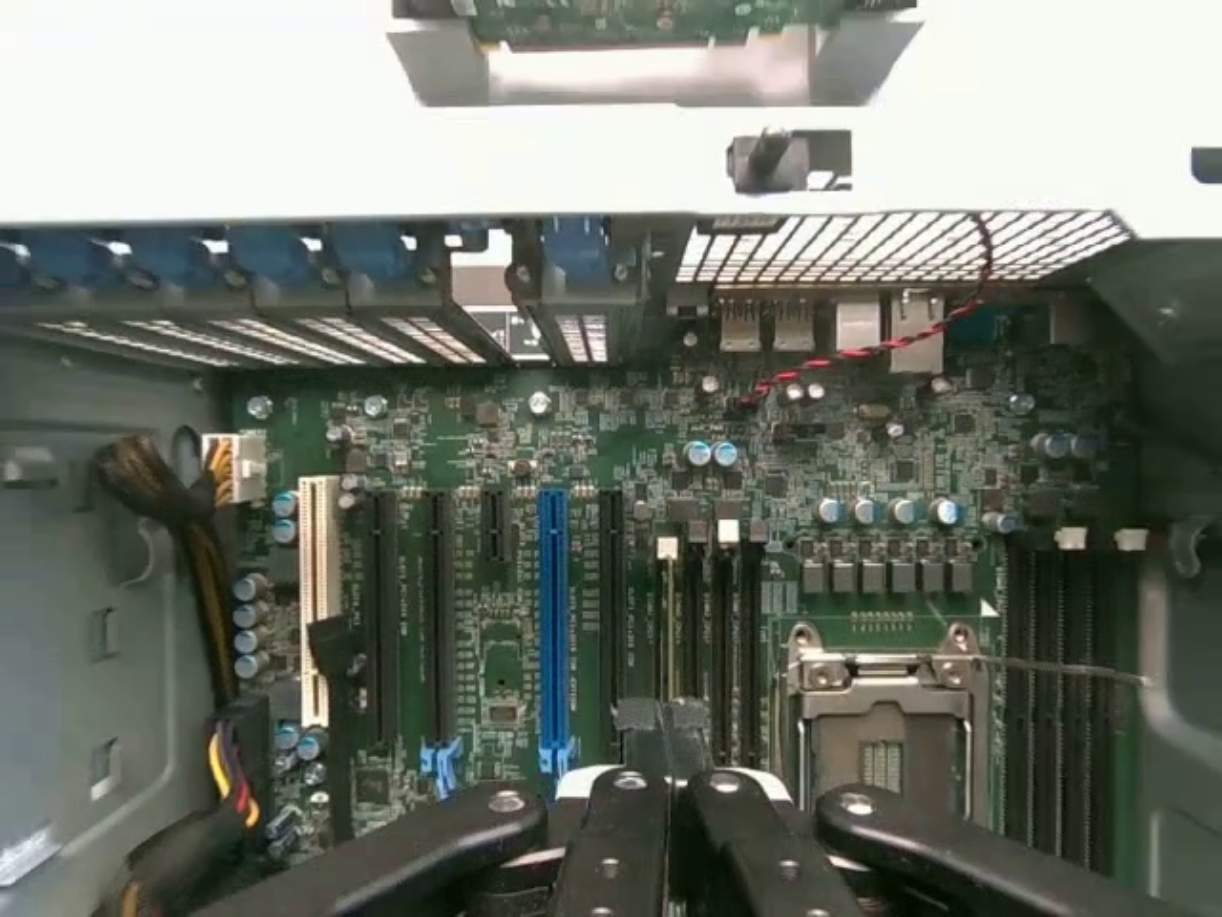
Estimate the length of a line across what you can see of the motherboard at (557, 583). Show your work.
Real size ≈ 31.1 cm
Edges: (238, 579), (1117, 592)
Size in the image = √((1117 - 238)² + (592 - 579)²) = 879 px
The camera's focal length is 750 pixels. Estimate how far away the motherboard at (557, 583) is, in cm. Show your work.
Depth = focal length · real size / size in the image = 750 · 31.1 / 879 = 26.5 cm
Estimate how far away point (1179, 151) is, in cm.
12.9
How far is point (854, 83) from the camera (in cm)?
27.8
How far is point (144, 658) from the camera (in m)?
0.230
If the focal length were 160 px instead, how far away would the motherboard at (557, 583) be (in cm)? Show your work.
Depth = focal length · real size / size in the image = 160 · 31.1 / 879 = 5.7 cm
